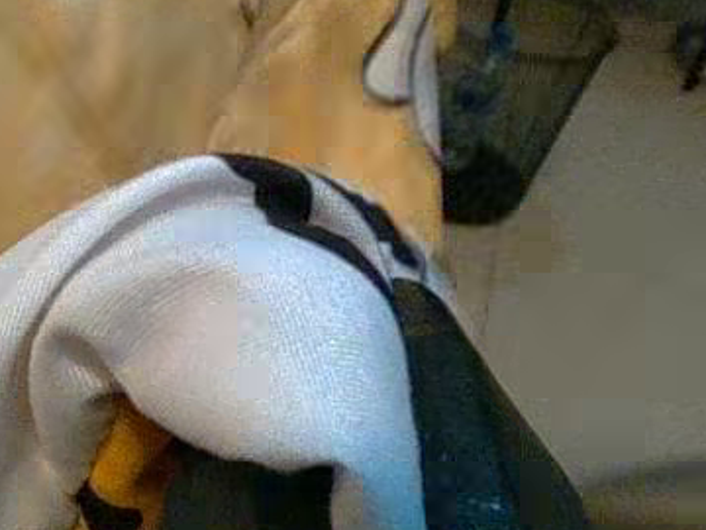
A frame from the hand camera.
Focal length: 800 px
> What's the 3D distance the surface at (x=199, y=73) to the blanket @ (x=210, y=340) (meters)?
roughly 0.249 m
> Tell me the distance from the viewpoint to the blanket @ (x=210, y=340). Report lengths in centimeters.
roughly 6.3 cm
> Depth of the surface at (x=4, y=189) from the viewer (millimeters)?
roughly 192 mm
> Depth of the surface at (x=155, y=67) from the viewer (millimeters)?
roughly 258 mm
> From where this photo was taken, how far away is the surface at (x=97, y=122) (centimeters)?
roughly 22.9 cm
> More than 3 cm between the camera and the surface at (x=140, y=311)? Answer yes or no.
yes
